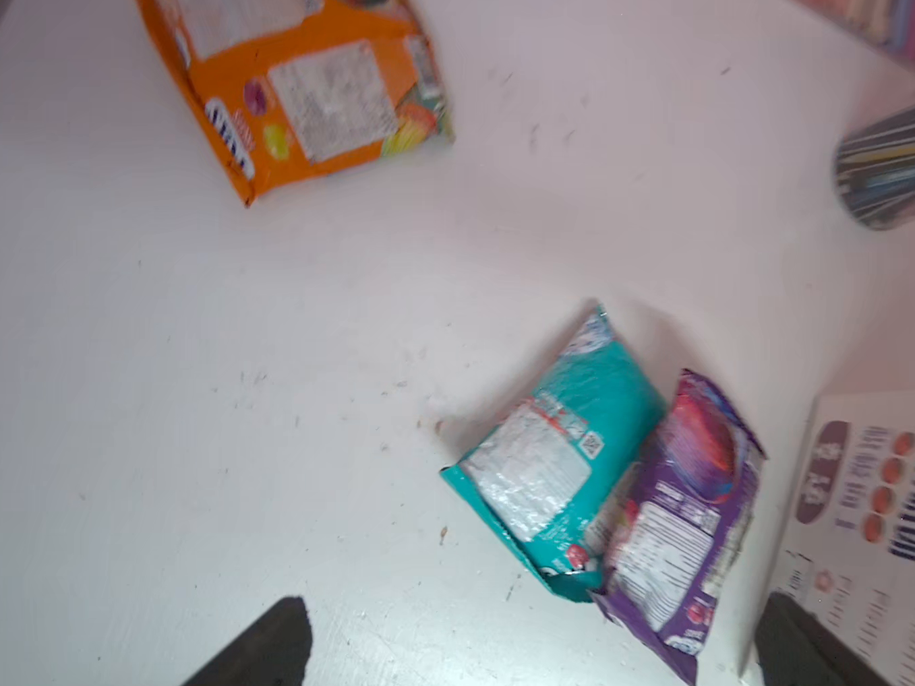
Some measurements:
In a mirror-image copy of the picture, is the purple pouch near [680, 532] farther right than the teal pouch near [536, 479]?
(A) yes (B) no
(B)
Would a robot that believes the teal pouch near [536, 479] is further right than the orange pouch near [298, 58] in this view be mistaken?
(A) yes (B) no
(B)
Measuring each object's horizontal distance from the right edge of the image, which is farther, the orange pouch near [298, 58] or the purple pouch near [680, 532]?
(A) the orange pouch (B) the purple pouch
(A)
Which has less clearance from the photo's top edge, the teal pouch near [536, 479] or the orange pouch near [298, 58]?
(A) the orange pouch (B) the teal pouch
(A)
